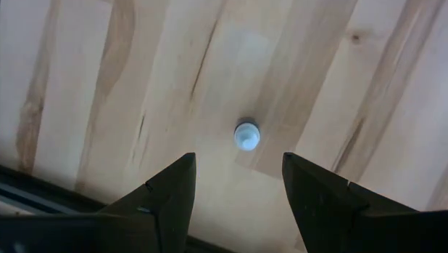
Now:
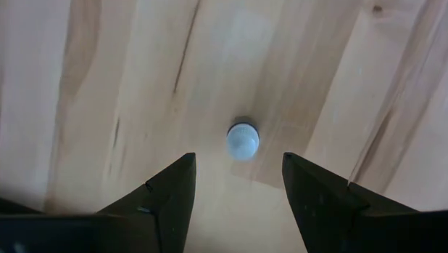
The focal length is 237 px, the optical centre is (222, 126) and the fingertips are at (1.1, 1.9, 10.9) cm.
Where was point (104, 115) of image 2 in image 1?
[131, 111]
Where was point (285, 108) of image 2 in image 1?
[282, 112]
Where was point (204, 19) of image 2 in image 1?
[220, 37]
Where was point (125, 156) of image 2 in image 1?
[147, 147]
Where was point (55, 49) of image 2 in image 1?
[94, 56]
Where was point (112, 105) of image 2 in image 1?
[139, 103]
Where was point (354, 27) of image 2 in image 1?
[337, 50]
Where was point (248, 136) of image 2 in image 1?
[251, 133]
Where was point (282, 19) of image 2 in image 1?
[282, 40]
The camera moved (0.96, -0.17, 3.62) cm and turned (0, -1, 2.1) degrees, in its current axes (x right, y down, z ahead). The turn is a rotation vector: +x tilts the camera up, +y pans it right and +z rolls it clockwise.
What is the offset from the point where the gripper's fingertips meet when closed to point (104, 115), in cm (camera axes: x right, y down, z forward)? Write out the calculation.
Same point in image 1: (131, 111)
Lens distortion: small
Corrected for the turn = (131, 111) rotated by (0, 1, -2.1) degrees = (135, 114)
Parallax in x = 135 - 104 = 31 px
Pixels from centre = 135 - 222 = -87 px
Depth = (focal length × move right - pixels from centre × move ahead) / parallax = (237 × 0.96 - (-87) × 3.62) / 31 = (227.52 - (-314.94)) / 31 = 542.46 / 31 = 17.5 cm
Right of the camera = (x - centre x) × depth / focal length = (104 - 222) × 17.5 / 237 = -8.7 cm
Down from the camera = (y - centre y) × depth / focal length = (115 - 126) × 17.5 / 237 = -0.8 cm
From the fingertips = (right, down, depth) - fingertips = (-8.7, -0.8, 17.5) - (1.1, 1.9, 10.9) = (-9.8, -2.7, 6.6) cm
Between the fingers? no
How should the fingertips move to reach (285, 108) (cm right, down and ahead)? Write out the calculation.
Same point in image 1: (282, 112)
Lens distortion: small
Corrected for the turn = (282, 112) rotated by (0, 1, -2.1) degrees = (286, 110)
Parallax in y = 110 - 108 = 2 px, too small to triangulate
Depth ≈ 15.2 cm
Right of the camera = (x - centre x) × depth / focal length = (285 - 222) × 15.2 / 237 = 4.0 cm
Down from the camera = (y - centre y) × depth / focal length = (108 - 126) × 15.2 / 237 = -1.2 cm
From the fingertips = (right, down, depth) - fingertips = (4.0, -1.2, 15.2) - (1.1, 1.9, 10.9) = (2.9, -3.1, 4.3) cm
Between the fingers? no
